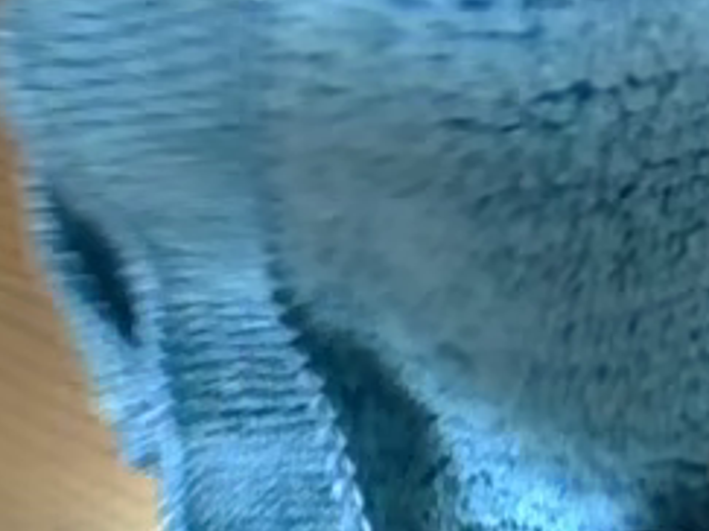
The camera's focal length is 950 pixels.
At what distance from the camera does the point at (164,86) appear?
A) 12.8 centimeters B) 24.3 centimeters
A)
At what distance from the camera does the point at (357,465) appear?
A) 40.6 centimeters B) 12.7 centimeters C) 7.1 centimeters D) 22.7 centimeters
B)
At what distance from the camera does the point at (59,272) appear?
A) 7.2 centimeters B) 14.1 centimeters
B)
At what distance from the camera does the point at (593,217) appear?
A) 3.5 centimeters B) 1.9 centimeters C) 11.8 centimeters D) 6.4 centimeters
C)
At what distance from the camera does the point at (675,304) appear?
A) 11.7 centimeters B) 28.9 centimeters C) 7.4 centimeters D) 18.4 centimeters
A)
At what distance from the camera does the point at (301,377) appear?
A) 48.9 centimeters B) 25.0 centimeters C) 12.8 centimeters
C)
